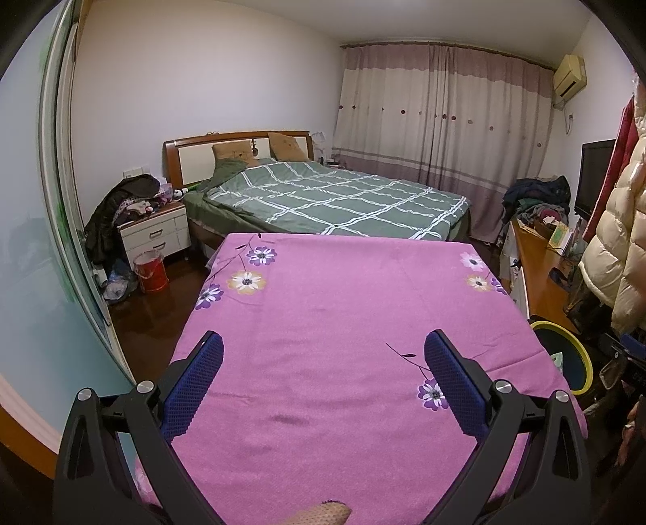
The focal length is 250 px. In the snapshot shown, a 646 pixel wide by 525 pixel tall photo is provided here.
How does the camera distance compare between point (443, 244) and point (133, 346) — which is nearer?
point (443, 244)

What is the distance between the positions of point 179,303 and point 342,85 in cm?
356.8

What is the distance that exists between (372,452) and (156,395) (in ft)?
0.74

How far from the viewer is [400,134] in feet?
9.34

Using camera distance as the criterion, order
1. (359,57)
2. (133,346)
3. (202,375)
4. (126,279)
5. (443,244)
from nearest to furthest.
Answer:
1. (202,375)
2. (443,244)
3. (133,346)
4. (126,279)
5. (359,57)

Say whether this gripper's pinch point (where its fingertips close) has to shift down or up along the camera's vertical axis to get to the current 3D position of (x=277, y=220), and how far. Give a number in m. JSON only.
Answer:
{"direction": "up", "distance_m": 0.269}

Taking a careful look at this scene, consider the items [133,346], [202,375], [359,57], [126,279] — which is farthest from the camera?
[359,57]

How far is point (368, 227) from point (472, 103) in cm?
255.3

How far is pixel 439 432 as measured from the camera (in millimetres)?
209

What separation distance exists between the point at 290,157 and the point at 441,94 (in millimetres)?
2094

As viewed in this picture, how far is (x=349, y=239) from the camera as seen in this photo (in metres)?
0.58

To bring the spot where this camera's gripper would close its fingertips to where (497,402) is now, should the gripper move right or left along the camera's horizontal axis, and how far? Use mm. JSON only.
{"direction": "right", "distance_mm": 58}

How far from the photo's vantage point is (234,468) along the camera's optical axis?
0.561ft

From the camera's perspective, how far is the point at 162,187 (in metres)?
1.70

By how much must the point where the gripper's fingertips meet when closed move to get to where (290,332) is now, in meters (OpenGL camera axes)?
(-0.043, -0.061, -0.217)

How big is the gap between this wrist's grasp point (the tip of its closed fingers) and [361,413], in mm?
176

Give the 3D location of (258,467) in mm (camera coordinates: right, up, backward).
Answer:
(-60, -195, -176)

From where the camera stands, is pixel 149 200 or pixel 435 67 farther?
pixel 435 67

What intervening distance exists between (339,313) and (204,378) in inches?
12.26

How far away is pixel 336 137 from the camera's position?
339.2cm

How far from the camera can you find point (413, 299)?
1.387 feet

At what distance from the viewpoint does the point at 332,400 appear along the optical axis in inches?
10.03

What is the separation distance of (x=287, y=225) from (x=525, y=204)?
2132mm

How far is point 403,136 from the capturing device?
2.84 m

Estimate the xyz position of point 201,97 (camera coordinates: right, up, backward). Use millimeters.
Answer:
(-1140, 1610, -1775)

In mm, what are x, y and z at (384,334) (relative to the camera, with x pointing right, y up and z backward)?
(95, -101, -351)

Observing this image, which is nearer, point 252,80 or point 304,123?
point 252,80
